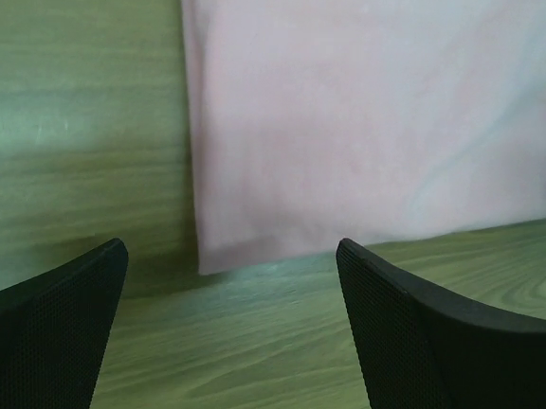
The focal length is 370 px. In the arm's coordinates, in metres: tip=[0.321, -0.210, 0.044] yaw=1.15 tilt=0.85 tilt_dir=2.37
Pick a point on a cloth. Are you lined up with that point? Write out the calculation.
Cloth: pixel (368, 102)
Going straight down, the gripper lands at: (208, 235)
Error right in the image: about 0.086 m
Error up in the image: about 0.067 m
Image right, in the arm's axes = (cos(yaw), sin(yaw)) = (cos(1.15), sin(1.15)) = (0.408, 0.913)
Image up, in the arm's axes = (-sin(yaw), cos(yaw)) = (-0.913, 0.408)
Move = error right * image right + error up * image up = 0.086 * (0.408, 0.913) + 0.067 * (-0.913, 0.408) = (-0.026, 0.106) m
Goal = tip + move = (0.321, -0.210) + (-0.026, 0.106) = (0.295, -0.104) m
Distance to move = sqrt((-0.026)^2 + 0.106^2) = 0.109 m
Lined up (within 0.02 m)? 0.109 >= 0.02, so no
